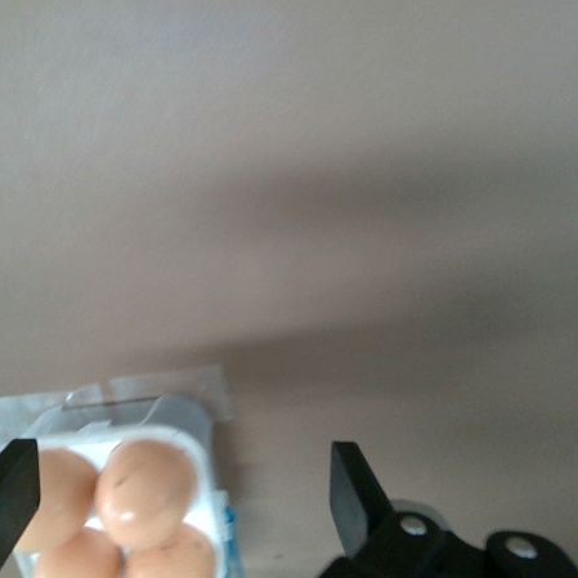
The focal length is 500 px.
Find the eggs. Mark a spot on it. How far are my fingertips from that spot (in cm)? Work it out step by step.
Where the fingertips would meet: pixel (189, 452), depth ≈ 16.4 cm
Eggs: pixel (146, 484), depth ≈ 20.8 cm
Ahead = object depth - fingertip depth = 20.8 - 16.4 = 4.4 cm
Right of the fingertips ≈ -2.1 cm
Down from the fingertips ≈ 3.0 cm
Distance = sqrt(ahead^2 + right^2 + down^2) = sqrt(4.4^2 + (-2.1)^2 + 3.0^2) = 5.7 cm
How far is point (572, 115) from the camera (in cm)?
19.9
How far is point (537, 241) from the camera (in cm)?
21.3
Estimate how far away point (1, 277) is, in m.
0.242
